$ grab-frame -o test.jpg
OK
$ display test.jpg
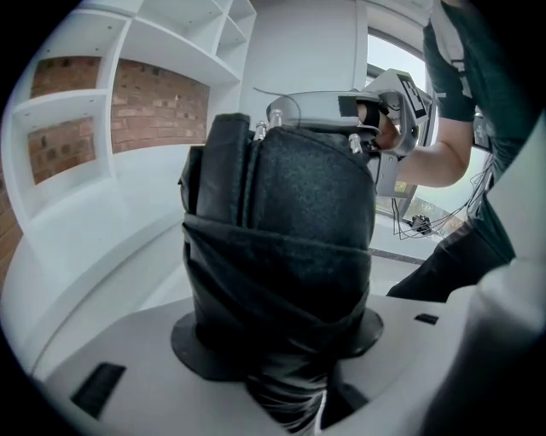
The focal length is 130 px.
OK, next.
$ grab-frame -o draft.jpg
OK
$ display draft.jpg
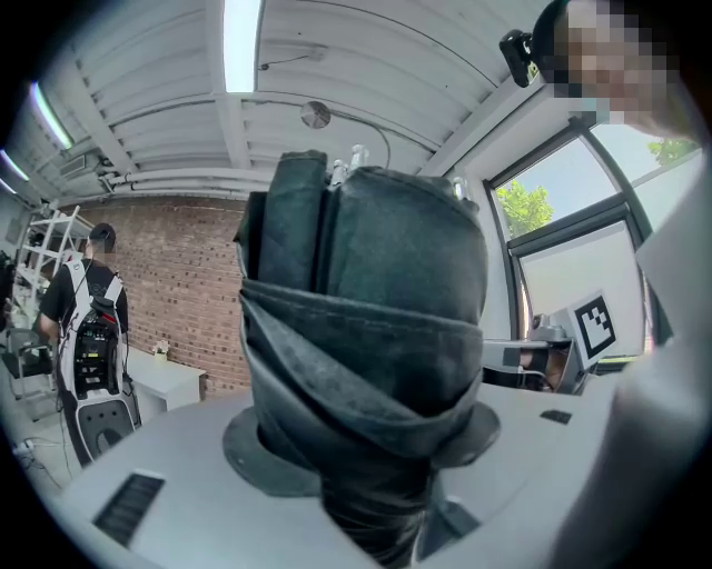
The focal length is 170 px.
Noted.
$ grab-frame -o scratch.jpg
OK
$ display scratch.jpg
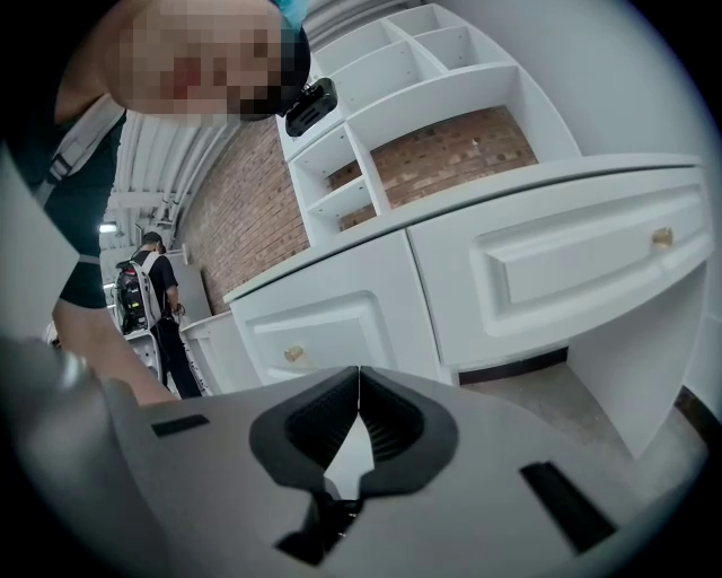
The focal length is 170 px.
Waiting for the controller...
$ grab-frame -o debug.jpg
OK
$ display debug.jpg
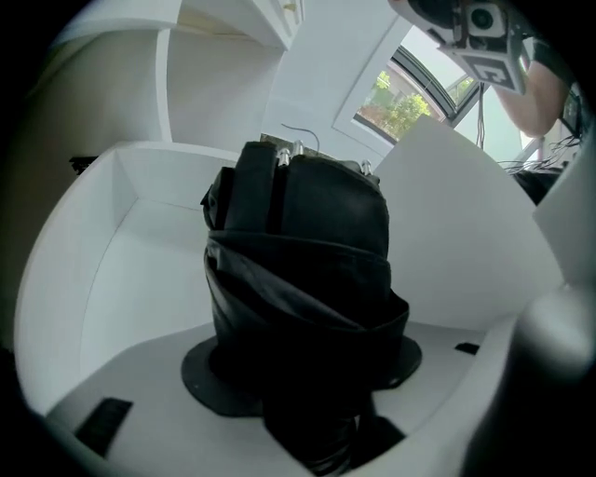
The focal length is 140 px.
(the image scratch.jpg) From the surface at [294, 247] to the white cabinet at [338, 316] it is 975mm.
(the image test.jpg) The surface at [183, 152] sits 603mm from the camera.
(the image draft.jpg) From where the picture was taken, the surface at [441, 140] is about 1120mm away.
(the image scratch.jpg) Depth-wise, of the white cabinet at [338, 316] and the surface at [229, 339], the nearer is the white cabinet at [338, 316].
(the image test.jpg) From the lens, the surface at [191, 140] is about 717mm away.
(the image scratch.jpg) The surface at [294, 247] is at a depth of 1043mm.
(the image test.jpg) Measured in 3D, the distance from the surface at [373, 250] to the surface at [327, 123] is 1504mm.
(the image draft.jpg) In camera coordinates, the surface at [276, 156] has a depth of 1355mm.
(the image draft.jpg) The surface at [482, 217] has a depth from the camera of 984mm.
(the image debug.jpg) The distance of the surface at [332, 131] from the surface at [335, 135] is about 55mm.
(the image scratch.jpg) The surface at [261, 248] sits 1177mm from the camera.
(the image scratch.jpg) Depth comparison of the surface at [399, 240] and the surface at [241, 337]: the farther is the surface at [241, 337].
